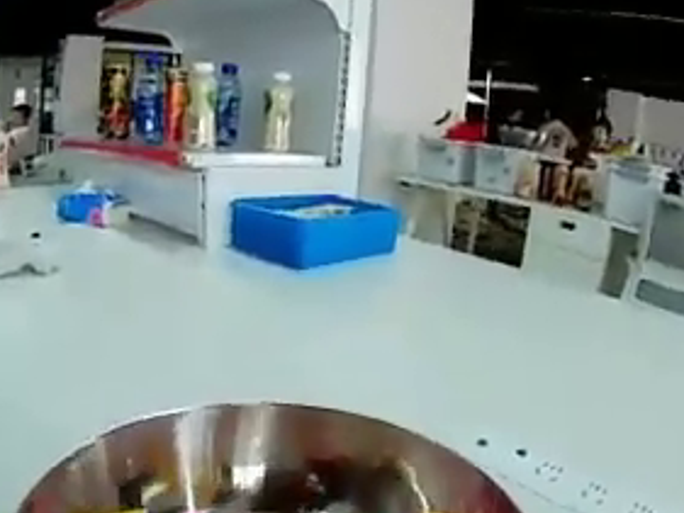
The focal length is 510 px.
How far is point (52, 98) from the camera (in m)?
6.77
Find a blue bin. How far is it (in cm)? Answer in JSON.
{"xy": [286, 237], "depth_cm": 82.9}
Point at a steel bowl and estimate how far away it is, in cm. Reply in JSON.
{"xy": [361, 477], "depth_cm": 23.2}
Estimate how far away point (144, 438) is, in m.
0.23
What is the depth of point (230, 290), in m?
0.70
